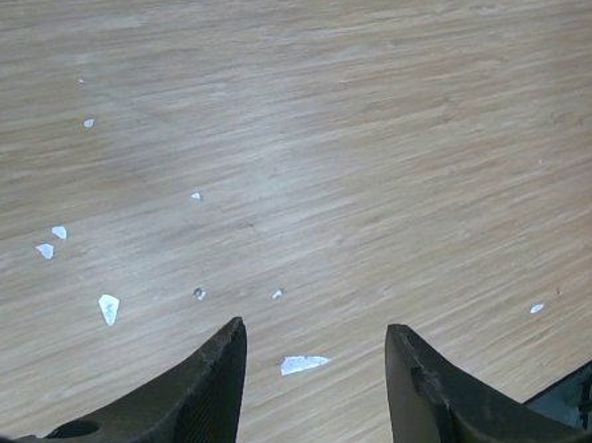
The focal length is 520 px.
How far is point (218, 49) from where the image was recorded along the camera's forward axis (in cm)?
26.3

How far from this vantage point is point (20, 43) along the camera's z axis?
0.23 metres

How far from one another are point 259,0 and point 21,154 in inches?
5.23

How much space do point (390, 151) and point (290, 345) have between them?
0.14m

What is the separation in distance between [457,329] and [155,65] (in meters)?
0.28

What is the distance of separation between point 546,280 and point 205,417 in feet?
1.34

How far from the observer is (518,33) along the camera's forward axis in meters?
0.35

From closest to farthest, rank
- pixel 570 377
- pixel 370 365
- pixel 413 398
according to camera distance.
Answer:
1. pixel 413 398
2. pixel 370 365
3. pixel 570 377

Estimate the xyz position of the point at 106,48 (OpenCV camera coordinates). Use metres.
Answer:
(-0.083, -0.076, 0.241)

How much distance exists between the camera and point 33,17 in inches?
8.92

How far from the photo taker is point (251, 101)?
0.907 feet

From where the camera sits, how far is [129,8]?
242 millimetres

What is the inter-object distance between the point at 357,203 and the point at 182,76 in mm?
126

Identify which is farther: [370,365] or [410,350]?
[370,365]

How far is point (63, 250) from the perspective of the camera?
249mm

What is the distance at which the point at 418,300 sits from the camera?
0.36 meters

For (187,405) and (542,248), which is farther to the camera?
(542,248)

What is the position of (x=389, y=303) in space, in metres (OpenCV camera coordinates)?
(0.064, 0.056, 0.352)

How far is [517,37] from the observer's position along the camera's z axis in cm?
35.3

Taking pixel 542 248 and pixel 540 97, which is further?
pixel 542 248

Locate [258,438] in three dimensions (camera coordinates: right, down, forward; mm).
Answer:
(-24, 139, 325)

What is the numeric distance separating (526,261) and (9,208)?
36.0 centimetres

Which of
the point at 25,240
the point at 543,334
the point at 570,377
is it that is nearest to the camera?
the point at 25,240
